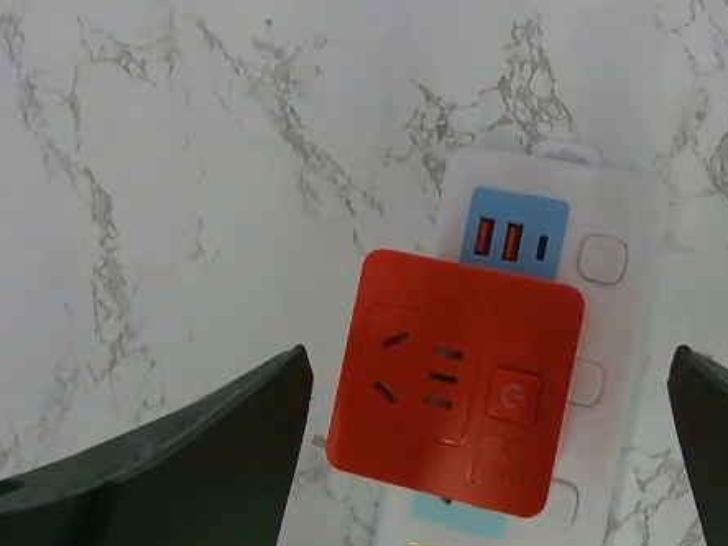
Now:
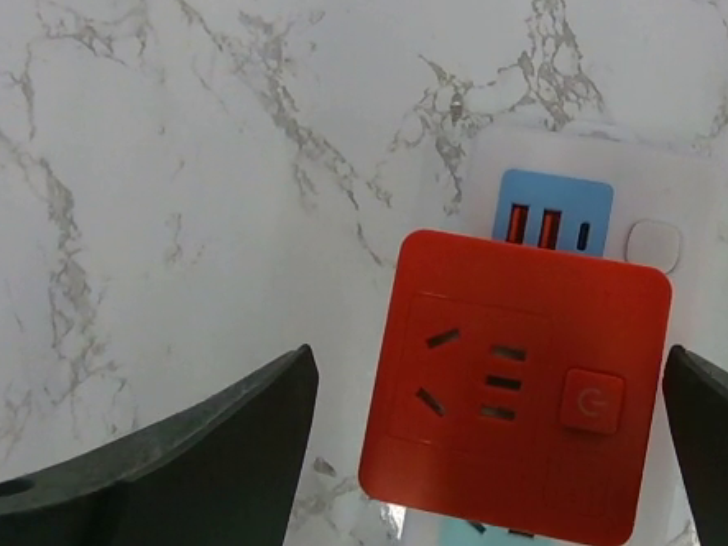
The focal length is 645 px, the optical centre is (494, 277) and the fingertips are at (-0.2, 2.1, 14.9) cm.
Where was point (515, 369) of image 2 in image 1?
[454, 367]
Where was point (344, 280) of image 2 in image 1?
[340, 280]
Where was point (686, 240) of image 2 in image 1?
[631, 254]
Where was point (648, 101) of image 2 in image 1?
[613, 122]
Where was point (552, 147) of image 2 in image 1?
[518, 167]
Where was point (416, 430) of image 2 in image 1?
[373, 416]
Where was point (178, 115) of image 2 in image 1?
[200, 131]
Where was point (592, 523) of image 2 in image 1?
[514, 498]
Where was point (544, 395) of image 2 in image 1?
[476, 389]
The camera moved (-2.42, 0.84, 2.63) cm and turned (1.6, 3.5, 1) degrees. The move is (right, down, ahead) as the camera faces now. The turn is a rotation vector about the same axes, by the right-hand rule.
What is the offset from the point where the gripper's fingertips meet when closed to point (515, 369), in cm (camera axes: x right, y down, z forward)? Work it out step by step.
In image 1: (454, 367)
Lens distortion: small
With the camera's turn undone = (454, 367) rotated by (-1.6, -3.5, -1) degrees = (416, 387)
Parallax in x = 416 - 515 = -99 px
Pixels from centre = 416 - 494 = -78 px
Depth = (focal length * move right - pixels from centre * move ahead) / parallax = (645 * (-2.42) - (-78) * 2.63) / (-99) = (-1560.9 - (-205.14)) / (-99) = -1355.76 / (-99) = 13.7 cm
Right of the camera = (x - centre x) * depth / focal length = (515 - 494) * 13.7 / 645 = 0.4 cm
Down from the camera = (y - centre y) * depth / focal length = (369 - 277) * 13.7 / 645 = 2.0 cm
Offset = (right, down, depth) - fingertips = (0.4, 2.0, 13.7) - (-0.2, 2.1, 14.9) = (0.6, -0.1, -1.2) cm
Is that point where the fingertips would close? yes
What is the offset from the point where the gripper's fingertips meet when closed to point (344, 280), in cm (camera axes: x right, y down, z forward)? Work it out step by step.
In image 1: (340, 280)
Lens distortion: small
With the camera's turn undone = (340, 280) rotated by (-1.6, -3.5, -1) degrees = (298, 301)
Parallax in x = 298 - 344 = -46 px
Pixels from centre = 298 - 494 = -196 px
Depth = (focal length * move right - pixels from centre * move ahead) / parallax = (645 * (-2.42) - (-196) * 2.63) / (-46) = (-1560.9 - (-515.48)) / (-46) = -1045.42 / (-46) = 22.7 cm
Right of the camera = (x - centre x) * depth / focal length = (344 - 494) * 22.7 / 645 = -5.3 cm
Down from the camera = (y - centre y) * depth / focal length = (280 - 277) * 22.7 / 645 = 0.1 cm
Offset = (right, down, depth) - fingertips = (-5.3, 0.1, 22.7) - (-0.2, 2.1, 14.9) = (-5.1, -2.0, 7.8) cm
Is that point where the fingertips would close? no
